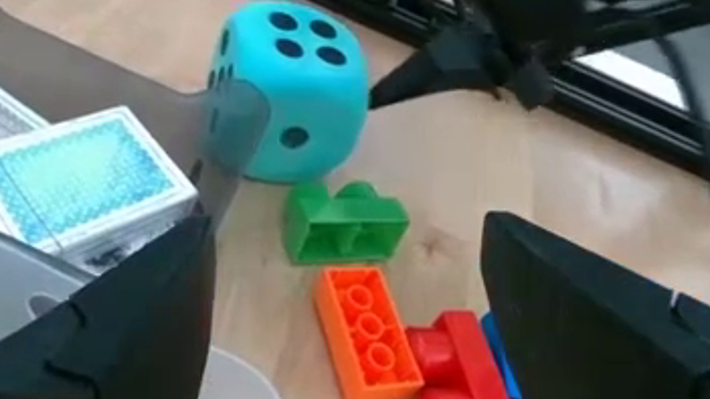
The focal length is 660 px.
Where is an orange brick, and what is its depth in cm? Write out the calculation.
Position in the image: (365, 331)
Endpoints: (329, 347), (402, 323)
Apparent size = √((402 - 329)² + (347 - 323)²) = 77 px
Real size ≈ 3.8 cm
Distance from the camera = focal length × real size / apparent size = 660 × 3.8 / 77 = 32.6 cm
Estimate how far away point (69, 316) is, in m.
0.070
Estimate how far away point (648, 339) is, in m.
0.065
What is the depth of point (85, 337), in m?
0.065
